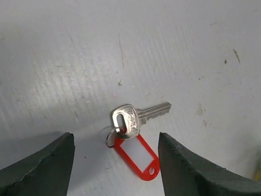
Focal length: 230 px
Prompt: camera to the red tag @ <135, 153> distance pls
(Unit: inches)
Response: 6.9

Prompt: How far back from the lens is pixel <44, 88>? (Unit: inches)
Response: 5.6

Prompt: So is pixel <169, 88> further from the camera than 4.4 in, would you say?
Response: yes

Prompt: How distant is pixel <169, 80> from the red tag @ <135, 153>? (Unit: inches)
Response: 2.5

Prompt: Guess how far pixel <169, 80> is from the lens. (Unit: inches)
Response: 7.4

